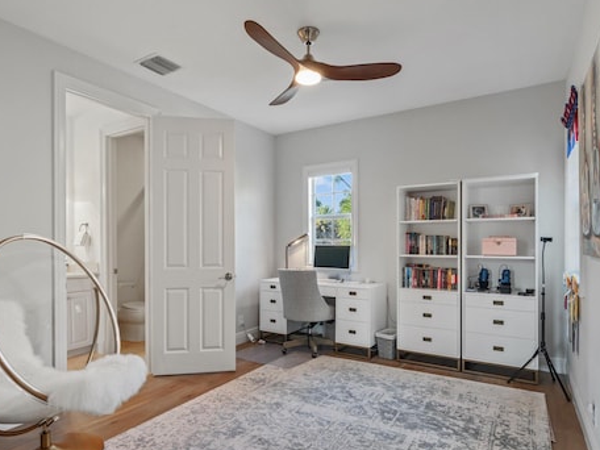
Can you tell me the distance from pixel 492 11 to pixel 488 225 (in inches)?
78.7

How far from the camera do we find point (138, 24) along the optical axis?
8.83 ft

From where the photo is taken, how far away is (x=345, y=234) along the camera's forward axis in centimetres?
477

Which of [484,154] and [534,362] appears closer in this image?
[534,362]

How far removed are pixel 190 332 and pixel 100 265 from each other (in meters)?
1.36

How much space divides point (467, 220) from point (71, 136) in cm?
443

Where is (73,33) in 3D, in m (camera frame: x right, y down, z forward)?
(-1.58, -1.32, 2.80)

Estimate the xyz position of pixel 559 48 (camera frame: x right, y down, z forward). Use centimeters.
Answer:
(193, -130, 300)

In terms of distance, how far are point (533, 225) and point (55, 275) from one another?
400 centimetres

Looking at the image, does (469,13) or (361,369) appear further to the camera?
(361,369)

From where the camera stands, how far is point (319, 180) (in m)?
5.01

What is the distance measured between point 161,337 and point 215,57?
240cm

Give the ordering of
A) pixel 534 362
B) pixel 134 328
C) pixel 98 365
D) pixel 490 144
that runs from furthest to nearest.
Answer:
pixel 134 328
pixel 490 144
pixel 534 362
pixel 98 365

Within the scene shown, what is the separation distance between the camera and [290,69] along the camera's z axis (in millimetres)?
3333

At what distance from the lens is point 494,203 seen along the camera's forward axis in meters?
3.85

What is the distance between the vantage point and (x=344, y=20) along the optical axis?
263 centimetres

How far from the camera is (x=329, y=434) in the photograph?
2.35 meters

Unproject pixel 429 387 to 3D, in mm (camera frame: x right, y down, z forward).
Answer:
(1039, 1307, 3112)

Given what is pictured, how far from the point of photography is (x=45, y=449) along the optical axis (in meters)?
2.13

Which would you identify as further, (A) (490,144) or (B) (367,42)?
(A) (490,144)

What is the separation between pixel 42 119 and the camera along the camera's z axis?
9.22 feet

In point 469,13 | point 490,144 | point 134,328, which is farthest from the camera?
point 134,328

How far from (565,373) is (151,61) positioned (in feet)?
14.3
